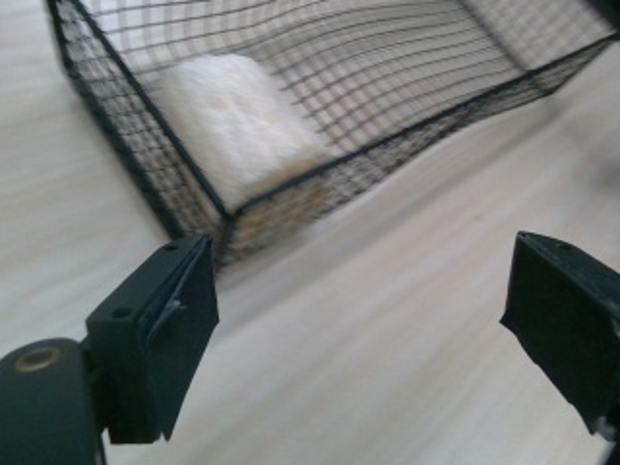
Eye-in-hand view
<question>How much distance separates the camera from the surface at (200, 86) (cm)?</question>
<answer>19</answer>
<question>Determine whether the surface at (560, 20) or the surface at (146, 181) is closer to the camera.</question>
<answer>surface at (146, 181)</answer>
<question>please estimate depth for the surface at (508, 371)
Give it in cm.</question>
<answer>24</answer>
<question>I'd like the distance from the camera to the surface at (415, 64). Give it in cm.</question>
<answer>34</answer>
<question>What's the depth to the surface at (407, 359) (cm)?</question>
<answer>22</answer>
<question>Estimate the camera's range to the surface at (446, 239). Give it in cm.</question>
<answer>27</answer>
